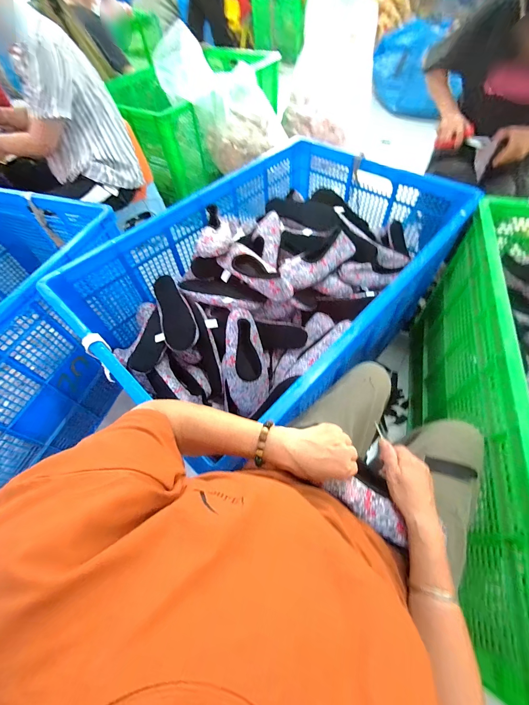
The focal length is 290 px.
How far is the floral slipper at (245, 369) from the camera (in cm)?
74.8
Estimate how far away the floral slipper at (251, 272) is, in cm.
76.5
